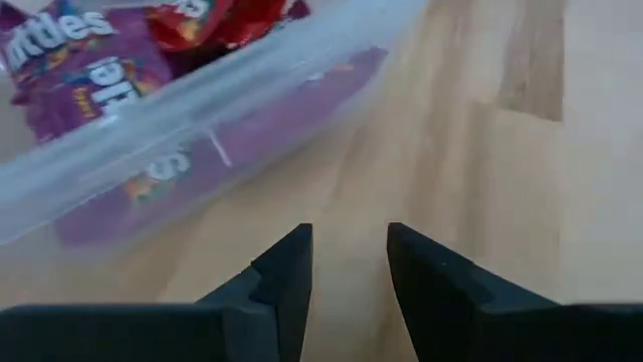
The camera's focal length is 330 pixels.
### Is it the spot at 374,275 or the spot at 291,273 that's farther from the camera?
spot at 374,275

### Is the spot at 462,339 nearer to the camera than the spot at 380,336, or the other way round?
spot at 462,339

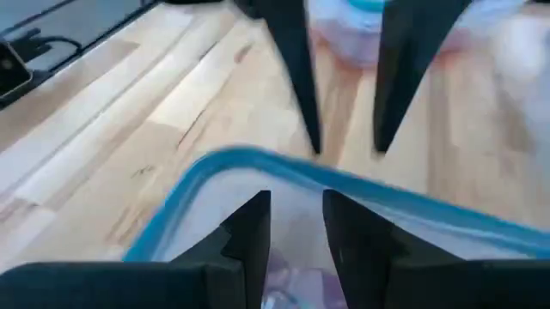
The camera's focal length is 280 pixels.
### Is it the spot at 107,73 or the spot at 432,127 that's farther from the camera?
spot at 107,73

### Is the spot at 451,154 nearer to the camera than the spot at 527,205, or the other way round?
spot at 527,205

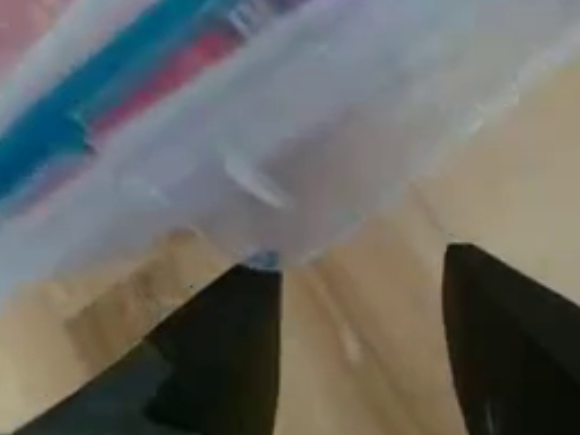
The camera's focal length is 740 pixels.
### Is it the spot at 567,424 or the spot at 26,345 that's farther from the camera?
spot at 26,345

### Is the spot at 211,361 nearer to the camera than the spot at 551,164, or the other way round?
spot at 211,361

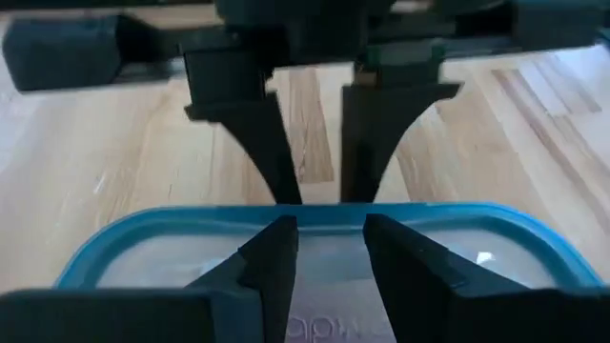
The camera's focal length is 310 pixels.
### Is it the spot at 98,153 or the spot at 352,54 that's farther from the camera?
spot at 98,153

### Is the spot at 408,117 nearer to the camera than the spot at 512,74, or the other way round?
spot at 408,117

